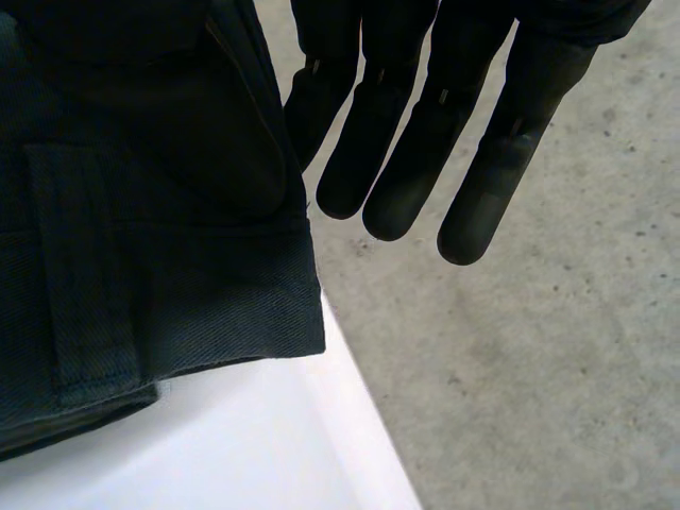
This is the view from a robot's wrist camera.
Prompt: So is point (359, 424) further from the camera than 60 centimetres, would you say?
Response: nope

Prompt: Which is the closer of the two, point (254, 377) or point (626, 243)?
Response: point (254, 377)

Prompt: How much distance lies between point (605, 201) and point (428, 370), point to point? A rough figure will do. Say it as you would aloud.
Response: twenty-nine centimetres

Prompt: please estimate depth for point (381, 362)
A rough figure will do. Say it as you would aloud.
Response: fifty-four centimetres

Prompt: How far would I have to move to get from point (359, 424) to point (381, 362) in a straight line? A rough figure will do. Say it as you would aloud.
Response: ten centimetres

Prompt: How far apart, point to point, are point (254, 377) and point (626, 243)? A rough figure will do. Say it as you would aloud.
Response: forty-three centimetres

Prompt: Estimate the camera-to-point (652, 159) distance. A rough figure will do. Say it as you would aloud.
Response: forty-seven centimetres

